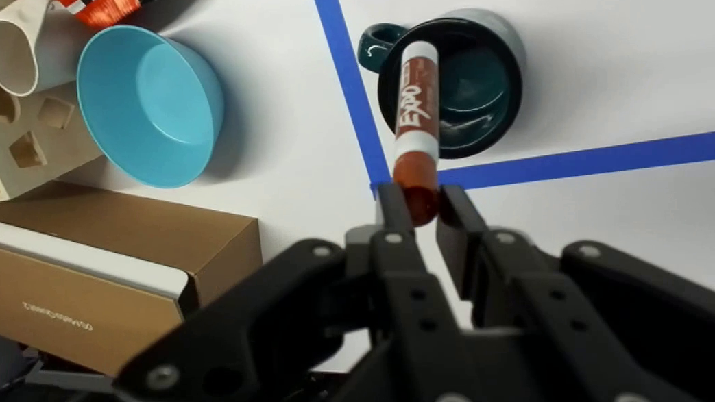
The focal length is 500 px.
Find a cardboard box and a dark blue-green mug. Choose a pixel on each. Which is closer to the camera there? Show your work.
Cardboard box: at (90, 318), depth ~ 57.7 cm
Dark blue-green mug: at (489, 80), depth ~ 41.5 cm
Comparison: 41.5 < 57.7
Closer: dark blue-green mug
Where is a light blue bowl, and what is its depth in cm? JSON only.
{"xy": [147, 83], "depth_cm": 58.6}
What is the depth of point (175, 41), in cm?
50.1
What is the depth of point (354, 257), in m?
0.128
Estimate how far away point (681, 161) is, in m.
0.403
